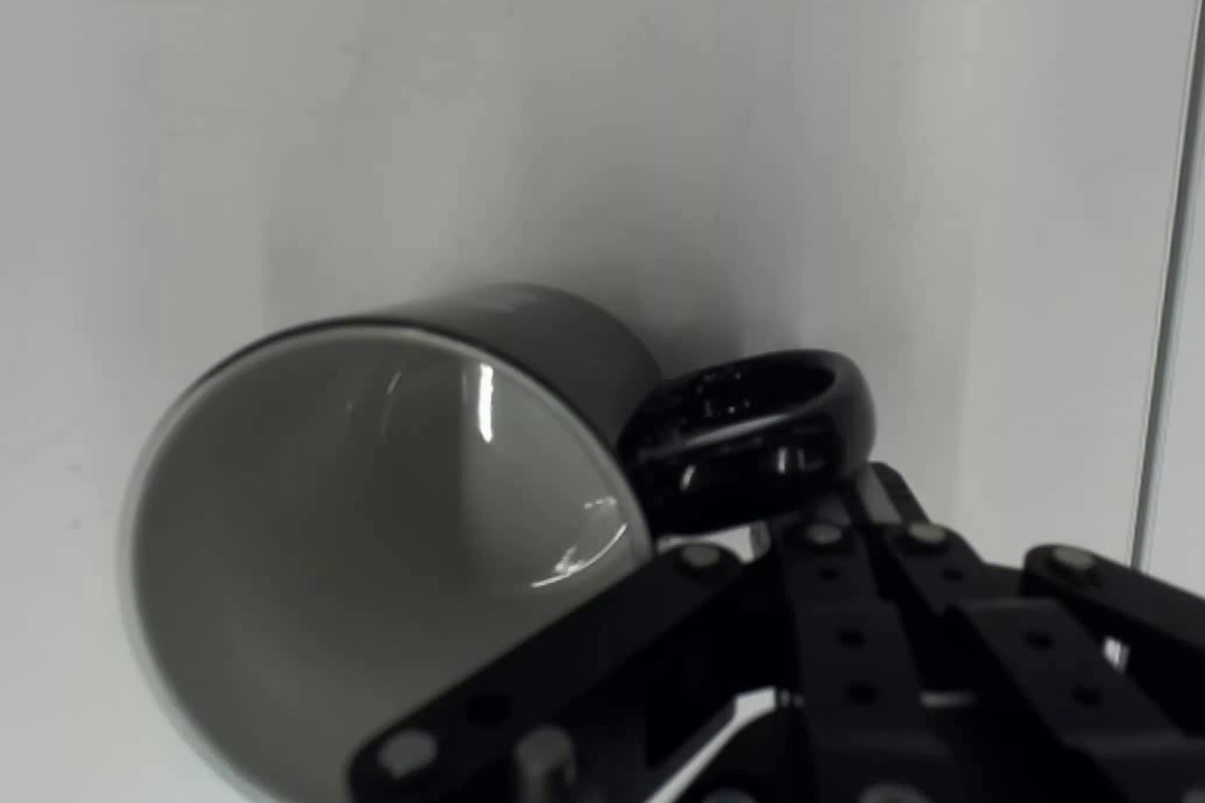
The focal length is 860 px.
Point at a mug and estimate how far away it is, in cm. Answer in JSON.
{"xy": [385, 510], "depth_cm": 21.4}
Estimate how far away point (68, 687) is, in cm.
24.3
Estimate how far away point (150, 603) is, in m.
0.159
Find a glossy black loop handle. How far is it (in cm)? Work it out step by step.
Location: (749, 431)
Opposite edges: (627, 474), (872, 403)
Apparent size = √((872 - 627)² + (474 - 403)²) = 255 px
Actual size ≈ 4.7 cm
Distance from the camera = focal length × actual size / apparent size = 860 × 4.7 / 255 = 15.9 cm
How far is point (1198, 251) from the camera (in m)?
0.201
